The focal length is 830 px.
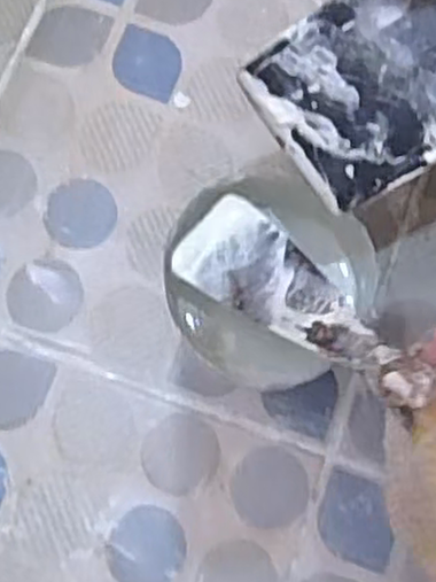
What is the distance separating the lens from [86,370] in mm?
466

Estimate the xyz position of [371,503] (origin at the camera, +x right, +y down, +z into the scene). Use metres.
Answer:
(0.081, 0.111, 0.447)

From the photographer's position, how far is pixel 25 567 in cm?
44.9

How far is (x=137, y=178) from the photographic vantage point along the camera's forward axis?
47.8cm

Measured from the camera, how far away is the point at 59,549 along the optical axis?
0.451 metres

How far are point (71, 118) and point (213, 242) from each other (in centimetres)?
15.2

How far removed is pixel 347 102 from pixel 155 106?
185 mm

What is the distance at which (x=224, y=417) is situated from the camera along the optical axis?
1.510ft

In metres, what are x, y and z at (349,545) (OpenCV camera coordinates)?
(0.069, 0.131, 0.442)

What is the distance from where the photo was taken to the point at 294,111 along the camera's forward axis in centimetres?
33.8

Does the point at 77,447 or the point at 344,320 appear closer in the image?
the point at 344,320

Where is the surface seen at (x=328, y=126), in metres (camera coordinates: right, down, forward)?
(0.046, -0.067, 0.335)

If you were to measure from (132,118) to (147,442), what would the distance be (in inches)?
7.27

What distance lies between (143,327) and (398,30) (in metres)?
0.226

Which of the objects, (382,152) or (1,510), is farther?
(1,510)

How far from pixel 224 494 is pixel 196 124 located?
20.8cm

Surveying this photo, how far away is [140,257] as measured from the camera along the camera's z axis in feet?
1.537

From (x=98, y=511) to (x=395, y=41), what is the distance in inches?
11.28

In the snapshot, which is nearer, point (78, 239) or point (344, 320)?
point (344, 320)

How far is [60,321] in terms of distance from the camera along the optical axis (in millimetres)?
468

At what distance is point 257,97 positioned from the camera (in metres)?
0.340
